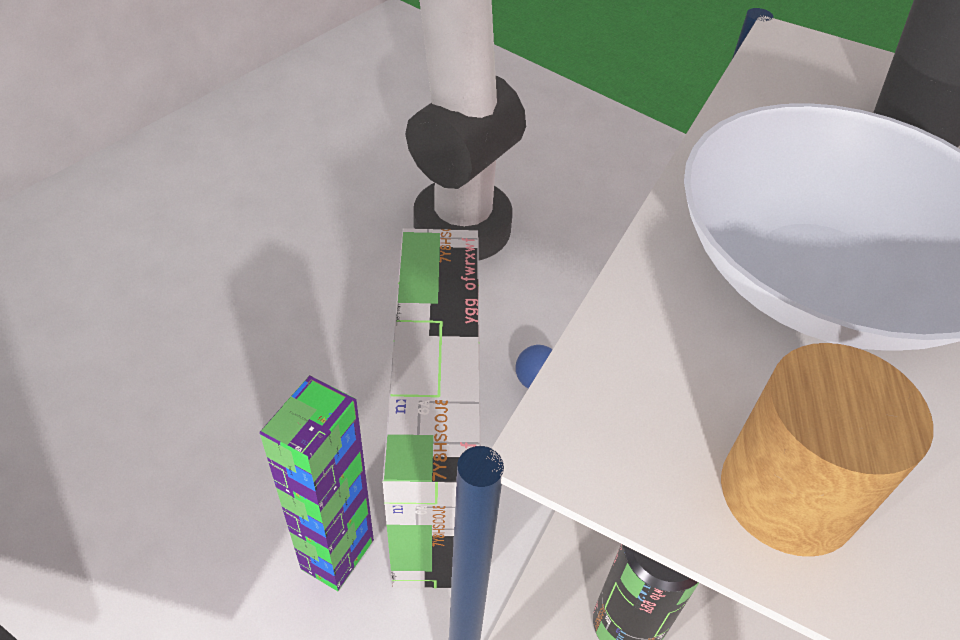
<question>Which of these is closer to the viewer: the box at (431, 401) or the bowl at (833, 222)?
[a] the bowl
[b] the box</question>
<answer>a</answer>
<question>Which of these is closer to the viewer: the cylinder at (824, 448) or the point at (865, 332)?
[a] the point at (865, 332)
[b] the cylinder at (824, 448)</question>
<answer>b</answer>
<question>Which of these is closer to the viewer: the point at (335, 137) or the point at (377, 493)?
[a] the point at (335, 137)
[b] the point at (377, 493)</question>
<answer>b</answer>
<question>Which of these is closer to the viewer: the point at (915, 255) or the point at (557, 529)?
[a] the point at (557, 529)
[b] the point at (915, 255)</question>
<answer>b</answer>
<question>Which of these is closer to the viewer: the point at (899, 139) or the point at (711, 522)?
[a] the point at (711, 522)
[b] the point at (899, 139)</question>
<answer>a</answer>
